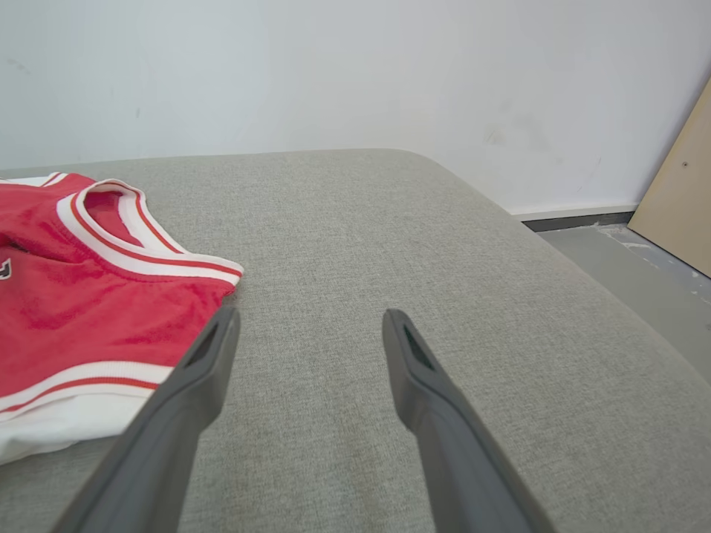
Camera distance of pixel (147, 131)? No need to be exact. about 0.62 m
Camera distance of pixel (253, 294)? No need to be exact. about 0.22 m
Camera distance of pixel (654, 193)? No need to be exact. about 1.14 m
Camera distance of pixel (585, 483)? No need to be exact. about 0.17 m
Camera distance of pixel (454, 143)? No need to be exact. about 0.85 m
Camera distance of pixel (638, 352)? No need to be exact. about 0.25 m
